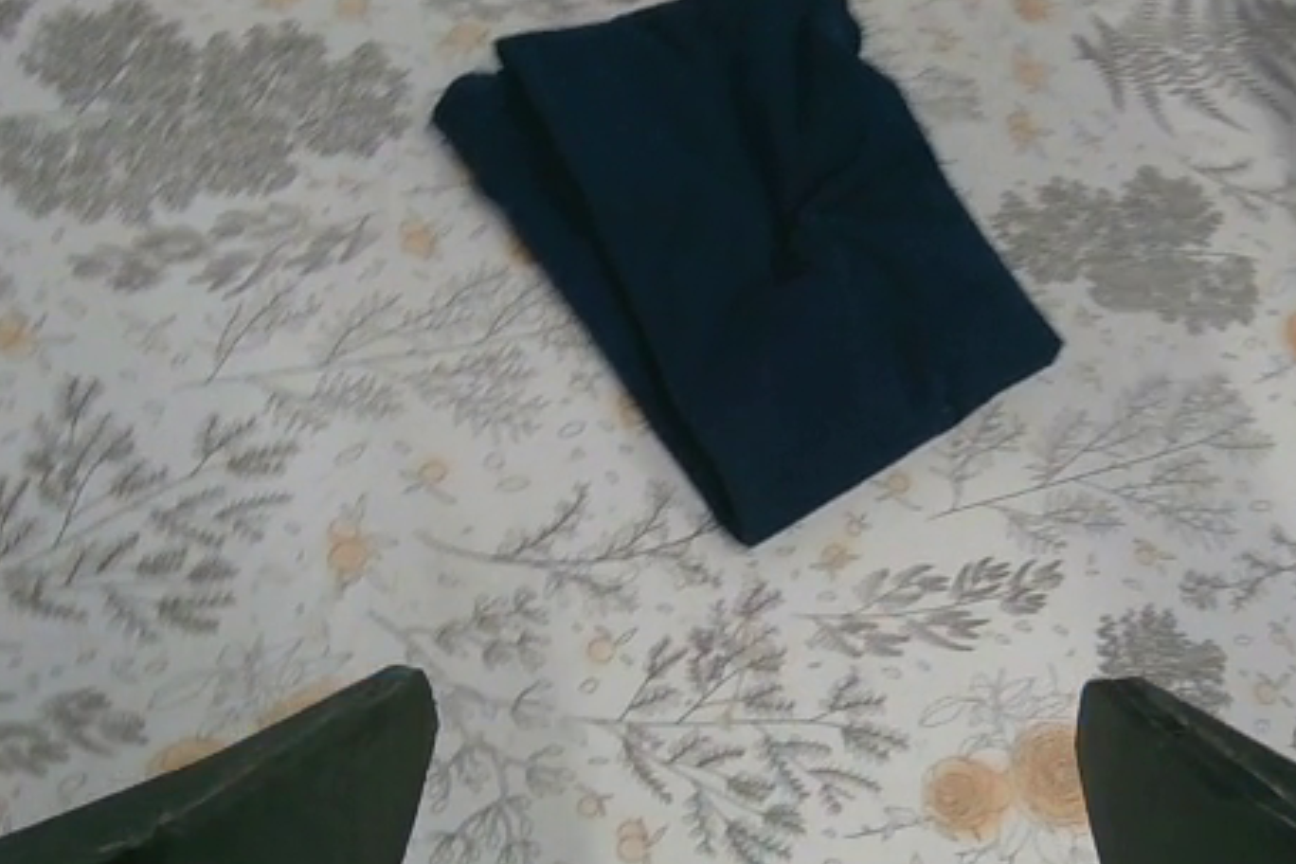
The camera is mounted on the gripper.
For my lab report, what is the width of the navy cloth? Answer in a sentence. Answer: I'd put it at 15.1 cm.
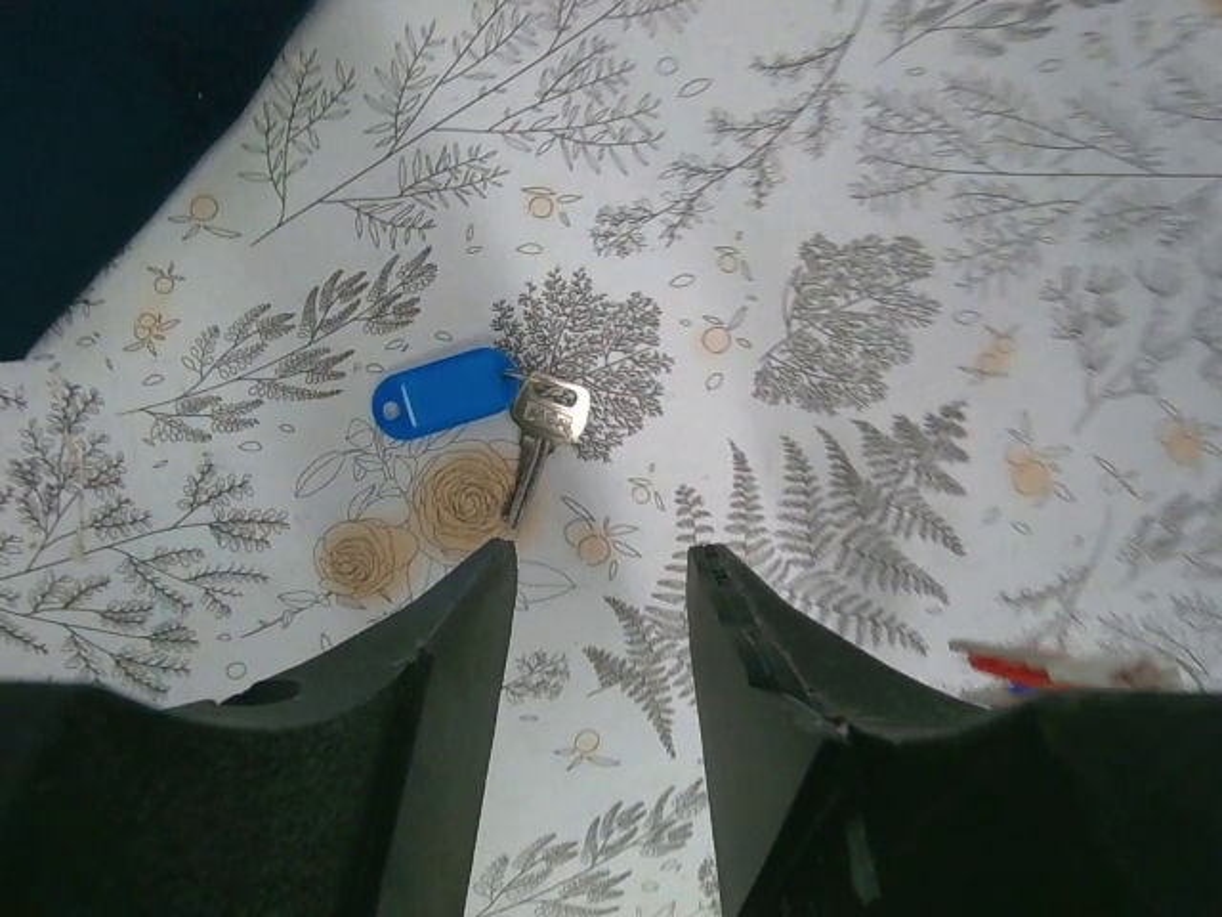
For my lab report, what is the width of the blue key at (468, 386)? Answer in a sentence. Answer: I'd put it at 2.1 cm.
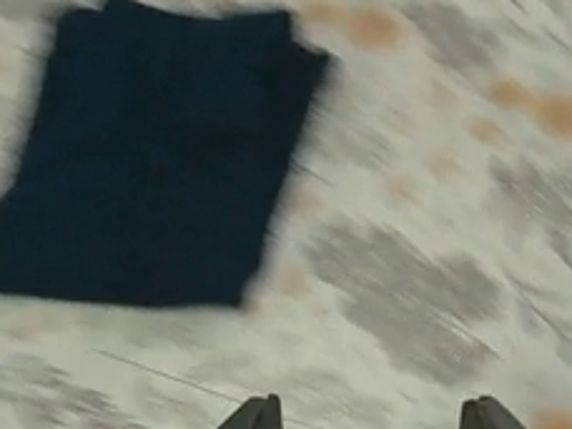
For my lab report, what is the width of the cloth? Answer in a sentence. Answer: I'd put it at 15.8 cm.
